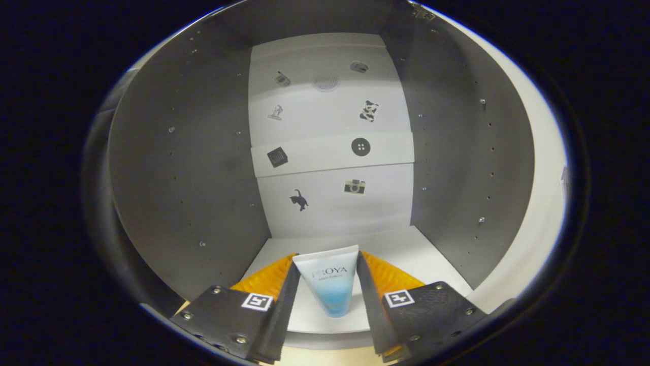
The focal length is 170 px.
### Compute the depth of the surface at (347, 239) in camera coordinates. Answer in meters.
0.323 m

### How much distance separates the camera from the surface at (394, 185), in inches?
13.2 in

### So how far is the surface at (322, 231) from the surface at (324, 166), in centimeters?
16.0 cm

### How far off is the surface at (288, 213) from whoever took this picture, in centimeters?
34.7 cm

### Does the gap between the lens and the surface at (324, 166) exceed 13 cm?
yes

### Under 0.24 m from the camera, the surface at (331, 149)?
no

